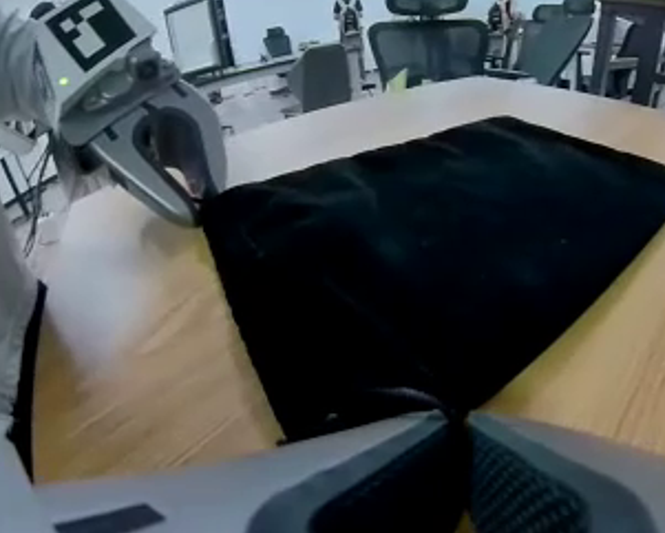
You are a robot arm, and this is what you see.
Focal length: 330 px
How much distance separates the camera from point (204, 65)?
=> Roughly 75.4 in.
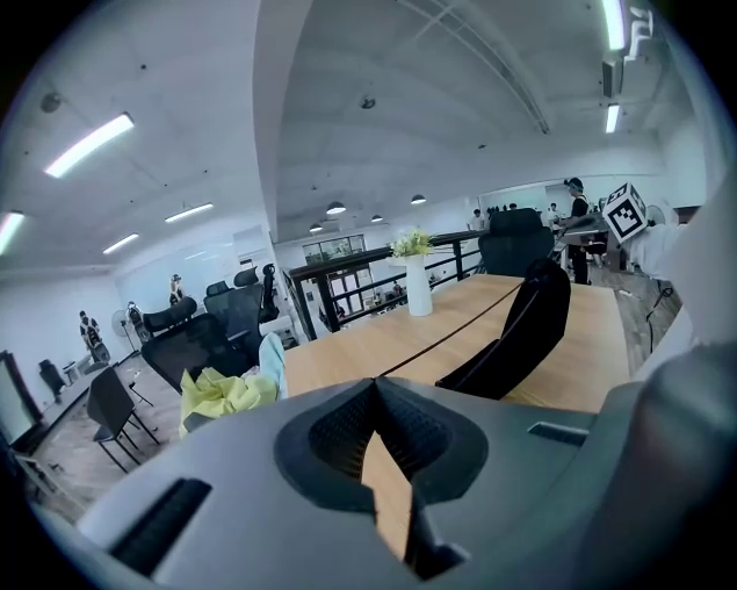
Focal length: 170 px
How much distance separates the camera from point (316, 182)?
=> Roughly 175.5 in.
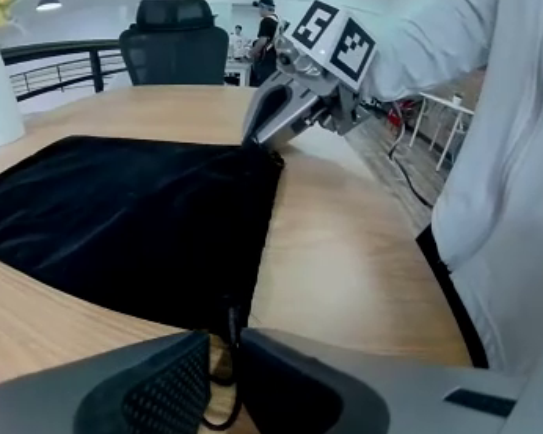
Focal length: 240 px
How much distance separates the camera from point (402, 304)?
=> Roughly 5.8 in.
